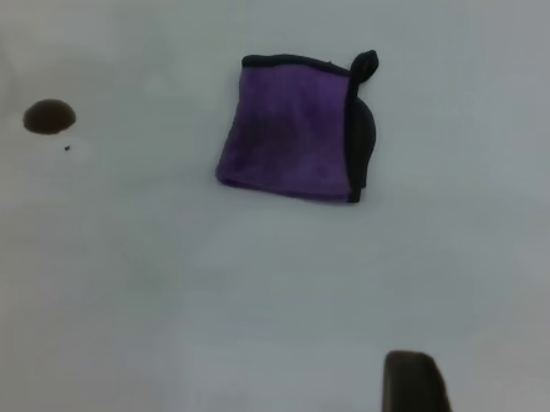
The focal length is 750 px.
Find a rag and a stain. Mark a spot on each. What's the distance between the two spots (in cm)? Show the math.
Rag: pixel (293, 128), depth ≈ 58.0 cm
Stain: pixel (49, 116), depth ≈ 59.6 cm
Gap across the image ≈ 19.1 cm
Depth gap = 59.6 - 58.0 = 1.6 cm
Straight-line distance = sqrt(gap across the image^2 + depth gap^2) = sqrt(19.1^2 + 1.6^2) = 19.2 cm
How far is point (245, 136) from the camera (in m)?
0.578
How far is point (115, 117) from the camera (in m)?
0.594
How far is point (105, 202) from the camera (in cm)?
55.4
